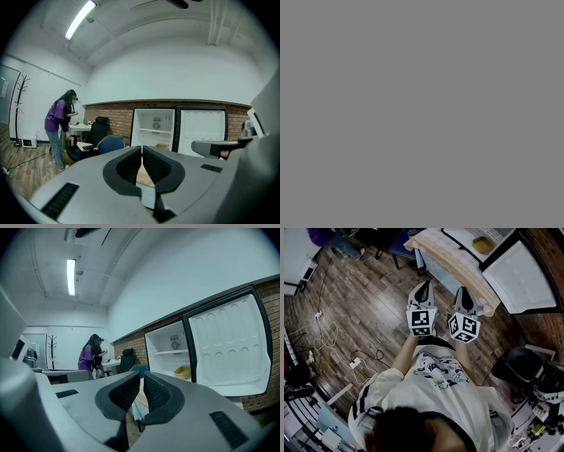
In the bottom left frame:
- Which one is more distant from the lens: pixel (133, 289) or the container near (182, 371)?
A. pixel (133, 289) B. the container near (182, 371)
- A
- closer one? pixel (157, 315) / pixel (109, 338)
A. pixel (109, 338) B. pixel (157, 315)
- B
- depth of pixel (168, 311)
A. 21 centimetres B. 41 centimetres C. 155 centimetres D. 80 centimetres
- D
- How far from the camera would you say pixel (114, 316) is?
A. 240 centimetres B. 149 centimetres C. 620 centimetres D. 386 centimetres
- A
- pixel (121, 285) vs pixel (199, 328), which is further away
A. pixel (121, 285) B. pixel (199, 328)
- A
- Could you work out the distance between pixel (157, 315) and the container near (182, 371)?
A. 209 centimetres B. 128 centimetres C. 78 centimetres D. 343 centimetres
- C
